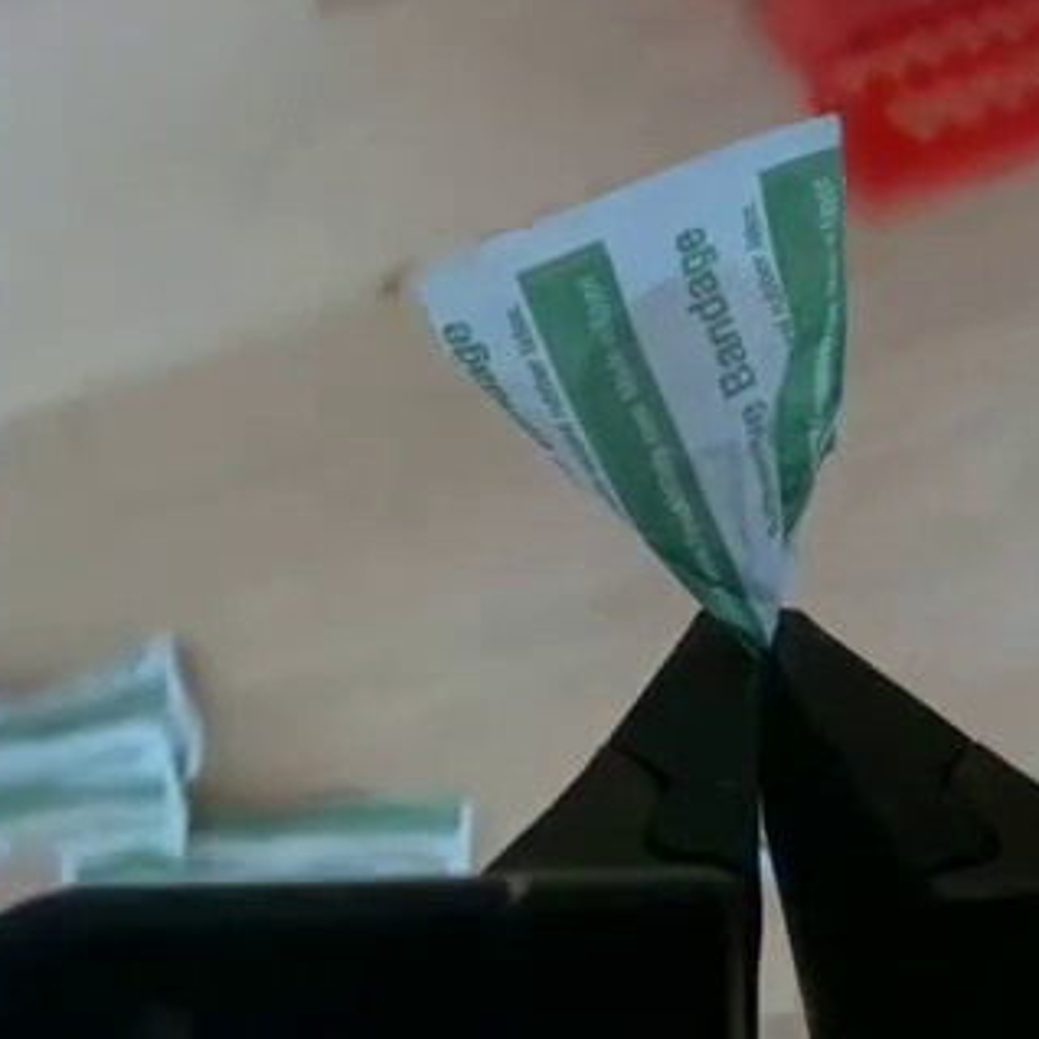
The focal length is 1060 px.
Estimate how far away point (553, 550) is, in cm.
22.5
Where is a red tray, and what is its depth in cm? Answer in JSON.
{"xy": [1011, 11], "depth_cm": 18.1}
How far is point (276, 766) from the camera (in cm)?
23.5
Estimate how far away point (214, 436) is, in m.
0.200
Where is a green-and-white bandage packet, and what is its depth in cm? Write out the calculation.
Location: (357, 838)
Opposite edges: (66, 850), (467, 835)
Size in pixels = sqrt((467 - 66)**2 + (850 - 835)**2) = 401 px
Real size ~ 8.6 cm
Distance = focal length * real size / size in pixels = 1060 * 8.6 / 401 = 22.7 cm
